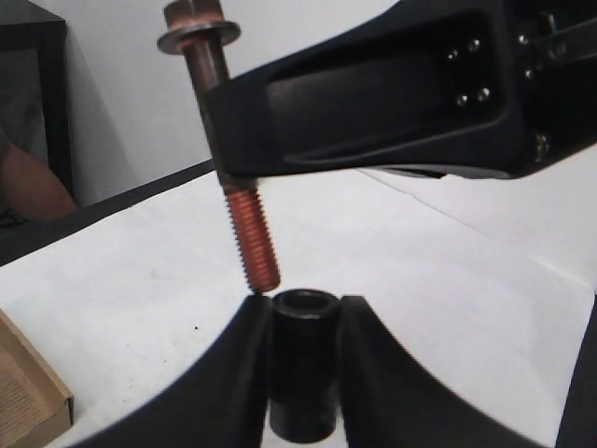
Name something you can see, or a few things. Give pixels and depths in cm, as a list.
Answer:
- upright sleeve (303, 369): 10.9 cm
- bolt (250, 234): 12.1 cm

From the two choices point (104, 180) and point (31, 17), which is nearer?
point (31, 17)

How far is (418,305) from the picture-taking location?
0.607 metres

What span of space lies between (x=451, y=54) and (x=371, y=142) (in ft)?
0.106

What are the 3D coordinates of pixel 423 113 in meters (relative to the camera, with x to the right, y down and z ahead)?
(0.033, -0.024, 0.121)

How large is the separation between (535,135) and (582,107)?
0.038 ft

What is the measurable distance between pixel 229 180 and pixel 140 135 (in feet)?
4.066

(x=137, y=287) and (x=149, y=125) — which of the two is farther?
(x=149, y=125)

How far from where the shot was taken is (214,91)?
108 mm

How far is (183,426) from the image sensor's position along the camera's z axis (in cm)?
6.3

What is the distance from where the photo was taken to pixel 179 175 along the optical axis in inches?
29.52

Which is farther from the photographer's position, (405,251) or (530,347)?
(405,251)

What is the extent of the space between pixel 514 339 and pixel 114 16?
3.549 feet

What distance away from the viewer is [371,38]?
0.111 meters

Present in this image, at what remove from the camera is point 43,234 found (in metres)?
0.582

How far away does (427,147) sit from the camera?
4.42 inches

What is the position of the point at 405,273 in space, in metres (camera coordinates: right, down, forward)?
(0.150, 0.099, 0.654)

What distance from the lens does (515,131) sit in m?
0.110
